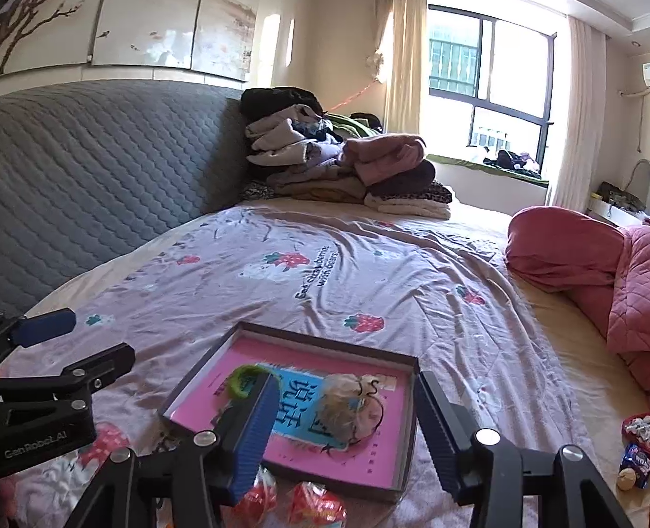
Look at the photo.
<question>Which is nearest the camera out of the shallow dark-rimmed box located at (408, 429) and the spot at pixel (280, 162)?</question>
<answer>shallow dark-rimmed box located at (408, 429)</answer>
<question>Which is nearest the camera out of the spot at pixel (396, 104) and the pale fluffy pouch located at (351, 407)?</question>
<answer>pale fluffy pouch located at (351, 407)</answer>
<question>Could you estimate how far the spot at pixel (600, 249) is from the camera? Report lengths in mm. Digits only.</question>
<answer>564</answer>
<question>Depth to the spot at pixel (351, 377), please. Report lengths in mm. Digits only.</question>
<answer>354</answer>
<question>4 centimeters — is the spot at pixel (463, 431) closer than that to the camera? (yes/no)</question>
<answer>no</answer>
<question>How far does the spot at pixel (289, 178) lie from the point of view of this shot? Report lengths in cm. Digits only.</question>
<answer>140.3</answer>
